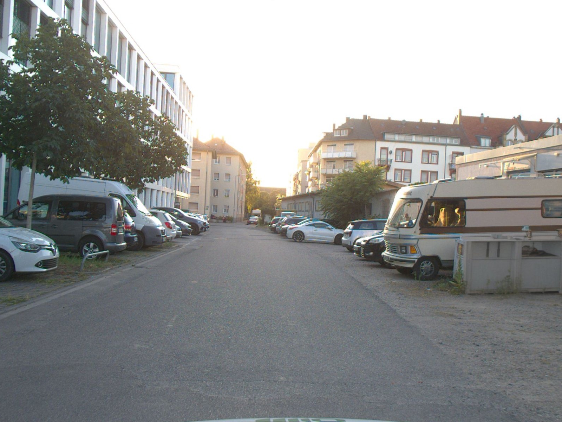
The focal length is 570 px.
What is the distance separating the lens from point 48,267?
11.6 metres

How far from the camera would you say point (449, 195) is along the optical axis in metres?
14.9

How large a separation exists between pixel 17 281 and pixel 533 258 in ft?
35.6

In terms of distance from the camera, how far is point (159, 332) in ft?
24.4

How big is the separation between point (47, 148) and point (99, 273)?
3.00 meters

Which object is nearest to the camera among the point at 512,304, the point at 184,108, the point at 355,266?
the point at 512,304

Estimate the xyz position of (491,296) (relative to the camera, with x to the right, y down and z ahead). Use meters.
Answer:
(4.45, 1.73, 12.08)

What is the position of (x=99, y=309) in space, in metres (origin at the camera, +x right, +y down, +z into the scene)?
(-2.88, 1.49, 8.94)

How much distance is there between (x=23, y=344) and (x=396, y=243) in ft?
35.8

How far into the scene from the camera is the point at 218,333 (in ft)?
24.7

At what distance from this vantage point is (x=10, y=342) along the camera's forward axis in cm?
666

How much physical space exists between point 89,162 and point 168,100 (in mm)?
49789

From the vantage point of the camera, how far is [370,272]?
54.9ft

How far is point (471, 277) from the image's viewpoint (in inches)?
507

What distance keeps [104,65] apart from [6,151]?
309 centimetres

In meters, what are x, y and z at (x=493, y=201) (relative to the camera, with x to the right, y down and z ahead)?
(5.61, -0.23, 15.06)

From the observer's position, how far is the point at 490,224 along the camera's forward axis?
49.4 feet

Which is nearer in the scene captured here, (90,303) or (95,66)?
(90,303)

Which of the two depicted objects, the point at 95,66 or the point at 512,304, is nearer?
the point at 512,304

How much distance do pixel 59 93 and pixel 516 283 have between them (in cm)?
1105

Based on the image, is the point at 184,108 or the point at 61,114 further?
the point at 184,108

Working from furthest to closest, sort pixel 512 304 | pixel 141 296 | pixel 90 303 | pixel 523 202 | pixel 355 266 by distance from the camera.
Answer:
pixel 355 266, pixel 523 202, pixel 512 304, pixel 141 296, pixel 90 303

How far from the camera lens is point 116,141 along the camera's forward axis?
1444cm
